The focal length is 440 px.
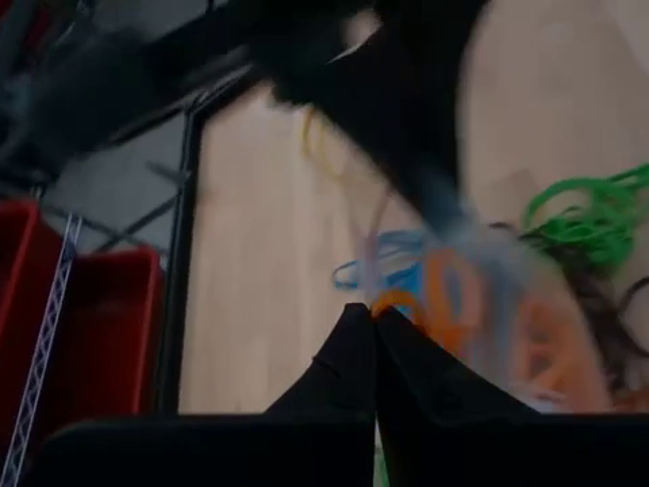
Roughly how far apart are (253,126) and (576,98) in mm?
371

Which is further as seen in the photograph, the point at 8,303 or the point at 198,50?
the point at 8,303

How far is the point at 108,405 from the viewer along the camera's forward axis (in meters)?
1.145

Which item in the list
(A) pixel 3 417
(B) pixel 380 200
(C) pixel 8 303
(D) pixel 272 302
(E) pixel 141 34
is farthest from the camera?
(C) pixel 8 303

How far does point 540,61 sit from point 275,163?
0.284 metres

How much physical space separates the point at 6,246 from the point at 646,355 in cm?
136.9

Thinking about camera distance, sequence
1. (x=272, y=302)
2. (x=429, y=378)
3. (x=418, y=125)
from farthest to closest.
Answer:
(x=272, y=302)
(x=418, y=125)
(x=429, y=378)

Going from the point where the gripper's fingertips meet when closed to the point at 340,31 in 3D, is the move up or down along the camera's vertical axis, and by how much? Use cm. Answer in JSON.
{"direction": "up", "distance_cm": 7.5}

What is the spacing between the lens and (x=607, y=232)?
0.250m

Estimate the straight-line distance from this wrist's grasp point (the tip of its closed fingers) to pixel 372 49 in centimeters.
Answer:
7.2

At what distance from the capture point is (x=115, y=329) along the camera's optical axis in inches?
51.13

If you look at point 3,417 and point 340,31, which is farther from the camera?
point 3,417

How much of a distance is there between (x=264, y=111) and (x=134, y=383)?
927mm

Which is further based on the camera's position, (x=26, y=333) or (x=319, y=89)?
(x=26, y=333)

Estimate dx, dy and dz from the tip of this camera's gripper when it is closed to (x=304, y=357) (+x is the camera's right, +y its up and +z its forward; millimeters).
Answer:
(-30, -77, 262)

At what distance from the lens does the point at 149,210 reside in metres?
2.307

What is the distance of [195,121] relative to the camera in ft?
2.097

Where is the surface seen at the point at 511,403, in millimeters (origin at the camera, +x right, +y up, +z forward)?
(26, -22, 59)

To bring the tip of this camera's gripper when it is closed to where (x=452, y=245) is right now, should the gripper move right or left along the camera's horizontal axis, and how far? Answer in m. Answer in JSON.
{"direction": "right", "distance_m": 0.029}

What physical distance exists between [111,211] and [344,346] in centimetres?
283.9

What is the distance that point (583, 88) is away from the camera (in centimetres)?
29.9

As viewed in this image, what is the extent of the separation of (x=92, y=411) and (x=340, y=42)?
1273 mm

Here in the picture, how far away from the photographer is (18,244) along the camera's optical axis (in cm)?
115.4

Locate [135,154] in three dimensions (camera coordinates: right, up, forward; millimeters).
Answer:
(-1147, 539, 2701)

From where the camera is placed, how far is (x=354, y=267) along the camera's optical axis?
14.62 inches

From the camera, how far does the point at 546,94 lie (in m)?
0.316

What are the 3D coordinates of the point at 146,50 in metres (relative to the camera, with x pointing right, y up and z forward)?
(-0.042, 0.045, 0.104)
